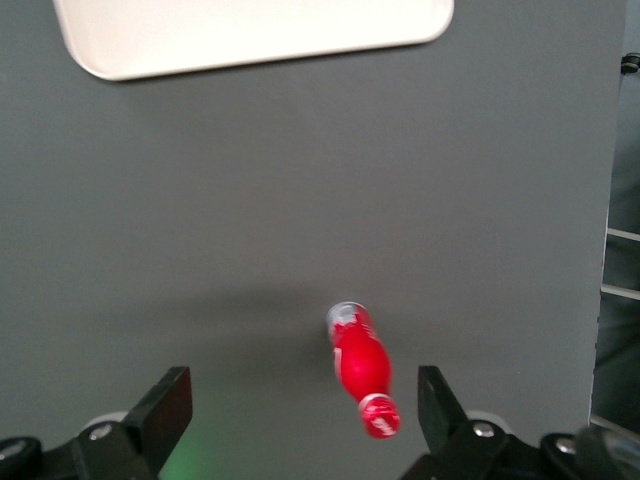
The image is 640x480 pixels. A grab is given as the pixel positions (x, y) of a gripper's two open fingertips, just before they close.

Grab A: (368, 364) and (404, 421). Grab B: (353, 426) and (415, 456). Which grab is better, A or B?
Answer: A

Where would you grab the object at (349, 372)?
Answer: [[343, 404], [401, 384]]

